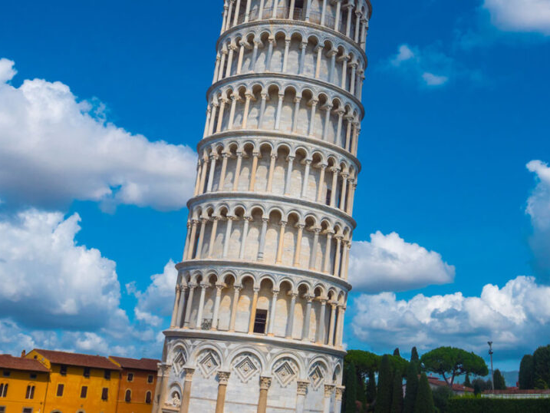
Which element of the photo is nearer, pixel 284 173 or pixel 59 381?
pixel 284 173

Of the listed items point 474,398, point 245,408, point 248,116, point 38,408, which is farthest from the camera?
point 38,408

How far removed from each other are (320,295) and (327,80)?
14.1 meters

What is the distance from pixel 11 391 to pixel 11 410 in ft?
5.56

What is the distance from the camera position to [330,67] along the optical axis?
38779 mm

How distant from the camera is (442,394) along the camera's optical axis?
2948 inches

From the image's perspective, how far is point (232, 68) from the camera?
132ft

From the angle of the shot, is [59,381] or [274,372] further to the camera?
[59,381]

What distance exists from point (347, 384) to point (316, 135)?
38.6 m

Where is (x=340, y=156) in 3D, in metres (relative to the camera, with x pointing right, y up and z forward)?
(4.19, 3.19, 37.33)

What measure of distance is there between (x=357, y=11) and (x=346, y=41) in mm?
3405

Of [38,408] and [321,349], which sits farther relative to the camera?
[38,408]

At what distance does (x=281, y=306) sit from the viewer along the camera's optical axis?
33.7 metres

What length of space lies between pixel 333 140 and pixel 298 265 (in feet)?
29.4

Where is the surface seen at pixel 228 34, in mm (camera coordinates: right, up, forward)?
(-3169, 11683, 40560)

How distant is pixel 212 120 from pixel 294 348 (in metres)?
15.9

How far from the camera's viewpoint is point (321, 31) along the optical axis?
38446 mm

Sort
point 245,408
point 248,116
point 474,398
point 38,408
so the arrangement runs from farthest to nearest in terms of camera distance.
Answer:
1. point 38,408
2. point 474,398
3. point 248,116
4. point 245,408

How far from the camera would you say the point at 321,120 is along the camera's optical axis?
3785 centimetres

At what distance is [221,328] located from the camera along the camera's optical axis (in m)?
33.3

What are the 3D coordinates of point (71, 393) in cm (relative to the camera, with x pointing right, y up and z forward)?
(-2104, -1939, 6293)

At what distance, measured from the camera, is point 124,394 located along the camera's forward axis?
6641 cm

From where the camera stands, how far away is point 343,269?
37105 mm
